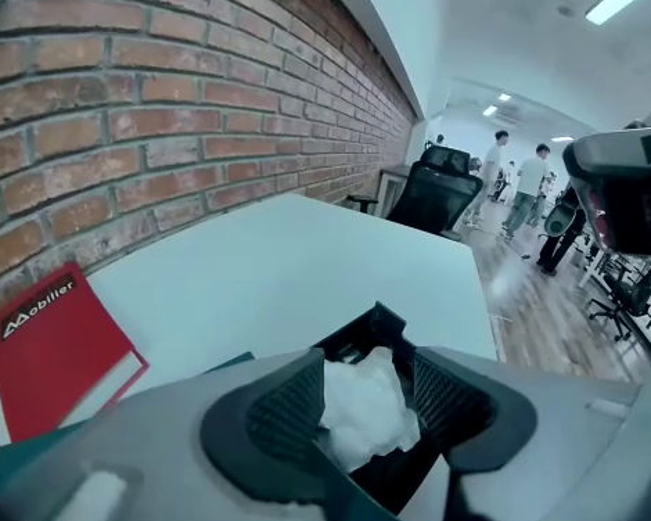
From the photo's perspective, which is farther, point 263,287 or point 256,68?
point 256,68

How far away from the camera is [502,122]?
3237 millimetres

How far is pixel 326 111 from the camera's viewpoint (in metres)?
0.70

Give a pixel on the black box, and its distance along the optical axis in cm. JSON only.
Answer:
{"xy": [374, 323], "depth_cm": 22.4}

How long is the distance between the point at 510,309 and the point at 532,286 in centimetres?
75.3

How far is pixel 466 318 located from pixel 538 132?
6.23m

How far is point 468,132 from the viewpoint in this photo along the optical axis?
12.227ft

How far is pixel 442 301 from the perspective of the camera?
0.30m

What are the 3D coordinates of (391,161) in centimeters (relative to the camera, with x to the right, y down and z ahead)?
(64.0, -100.6, 189.9)

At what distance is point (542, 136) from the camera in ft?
9.37

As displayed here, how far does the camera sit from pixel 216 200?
0.48 metres

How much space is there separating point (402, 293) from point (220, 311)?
0.27m

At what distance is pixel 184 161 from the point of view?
37.0cm

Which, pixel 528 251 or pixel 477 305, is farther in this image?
pixel 528 251

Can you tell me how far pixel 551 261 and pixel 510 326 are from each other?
1706 millimetres

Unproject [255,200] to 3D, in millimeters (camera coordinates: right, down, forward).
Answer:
(-205, -171, 590)

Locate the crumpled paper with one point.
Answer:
(366, 409)

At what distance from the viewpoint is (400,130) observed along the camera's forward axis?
184.8 cm

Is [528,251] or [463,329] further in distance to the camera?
[528,251]
